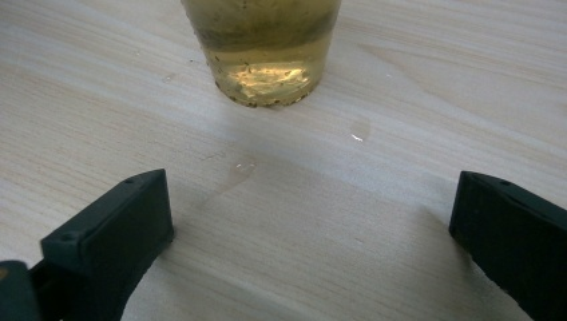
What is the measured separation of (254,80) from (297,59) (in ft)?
0.058

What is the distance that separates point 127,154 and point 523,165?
0.152 metres

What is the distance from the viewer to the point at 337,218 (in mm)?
101

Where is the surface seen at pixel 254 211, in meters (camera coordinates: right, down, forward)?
(-0.010, 0.018, 0.102)

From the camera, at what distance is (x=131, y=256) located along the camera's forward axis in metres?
0.066

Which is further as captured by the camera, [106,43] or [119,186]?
[106,43]

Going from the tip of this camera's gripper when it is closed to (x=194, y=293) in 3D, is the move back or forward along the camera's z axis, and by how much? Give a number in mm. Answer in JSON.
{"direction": "back", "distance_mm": 22}

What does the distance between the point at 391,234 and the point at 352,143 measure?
3.7 cm

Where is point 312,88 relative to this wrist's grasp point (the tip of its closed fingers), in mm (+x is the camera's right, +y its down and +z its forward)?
(4, -39, 12)

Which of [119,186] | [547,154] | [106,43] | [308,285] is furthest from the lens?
[106,43]

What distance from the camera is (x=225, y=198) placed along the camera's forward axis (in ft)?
0.341

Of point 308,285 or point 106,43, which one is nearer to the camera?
point 308,285

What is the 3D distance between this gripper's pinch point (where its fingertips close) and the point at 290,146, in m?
0.015

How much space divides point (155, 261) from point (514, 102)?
155 millimetres

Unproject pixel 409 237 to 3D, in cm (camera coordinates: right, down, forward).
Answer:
(4.3, 2.6, 9.8)

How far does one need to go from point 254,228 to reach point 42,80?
4.65 inches

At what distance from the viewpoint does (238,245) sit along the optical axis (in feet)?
0.317

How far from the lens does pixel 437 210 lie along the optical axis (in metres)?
0.102

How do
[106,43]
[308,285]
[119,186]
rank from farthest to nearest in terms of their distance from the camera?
[106,43]
[308,285]
[119,186]

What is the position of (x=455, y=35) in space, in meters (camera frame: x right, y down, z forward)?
(0.085, -0.062, 0.142)

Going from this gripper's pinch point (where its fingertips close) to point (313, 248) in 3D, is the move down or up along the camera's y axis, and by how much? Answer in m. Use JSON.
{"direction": "down", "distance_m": 0.021}

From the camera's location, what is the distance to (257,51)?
0.315 feet

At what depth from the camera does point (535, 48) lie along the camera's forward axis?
0.452 ft

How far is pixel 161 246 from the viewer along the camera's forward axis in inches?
3.09

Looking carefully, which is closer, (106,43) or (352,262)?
(352,262)

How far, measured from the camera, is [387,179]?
0.352ft
